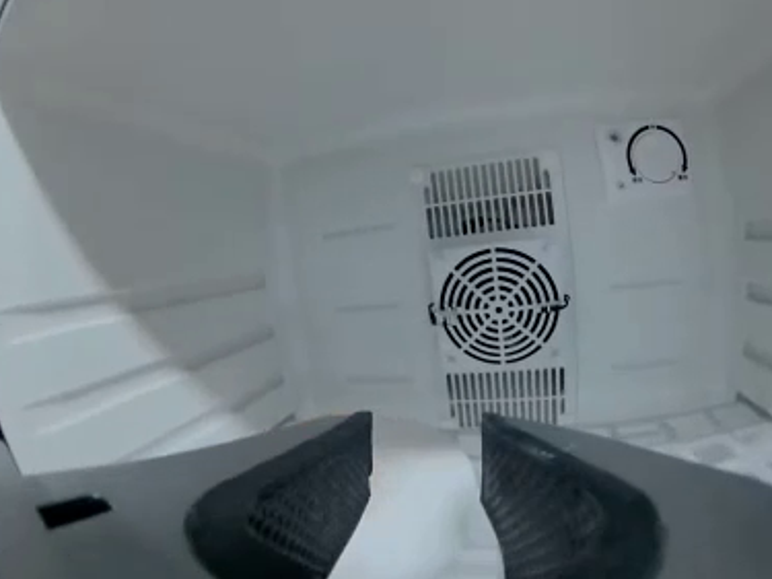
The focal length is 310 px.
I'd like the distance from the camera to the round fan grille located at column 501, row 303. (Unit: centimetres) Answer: 20.7 centimetres
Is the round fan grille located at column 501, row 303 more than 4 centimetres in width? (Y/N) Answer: Y
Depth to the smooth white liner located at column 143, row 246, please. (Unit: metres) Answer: 0.133 metres
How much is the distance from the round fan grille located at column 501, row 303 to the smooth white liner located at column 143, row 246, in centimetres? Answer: 22.0 centimetres
